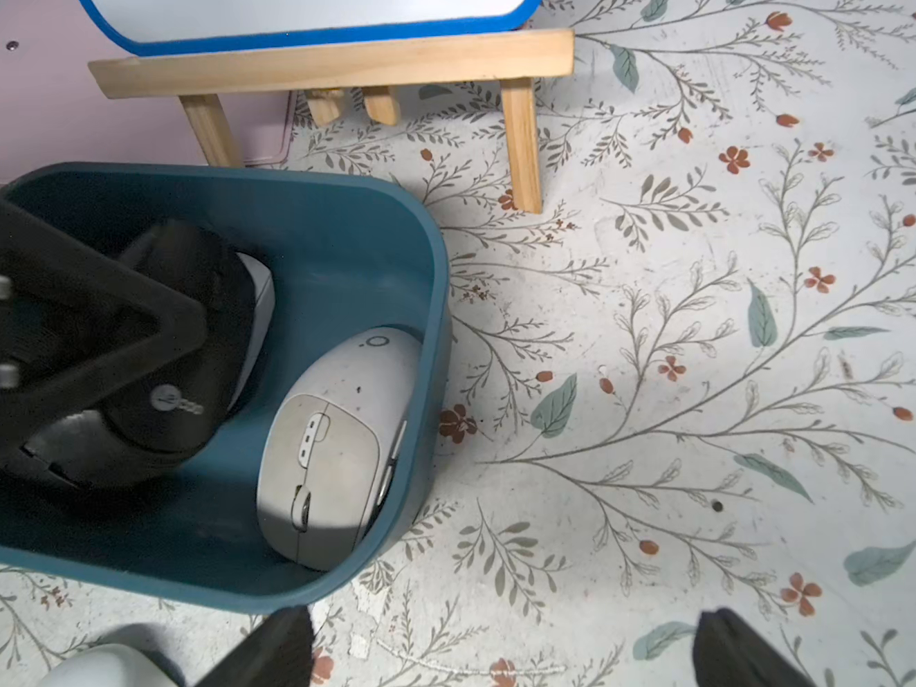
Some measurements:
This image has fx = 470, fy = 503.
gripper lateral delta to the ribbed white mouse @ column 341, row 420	Left: 7.1 centimeters
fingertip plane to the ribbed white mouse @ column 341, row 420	10.3 centimeters
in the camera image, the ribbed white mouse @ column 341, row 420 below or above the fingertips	Above
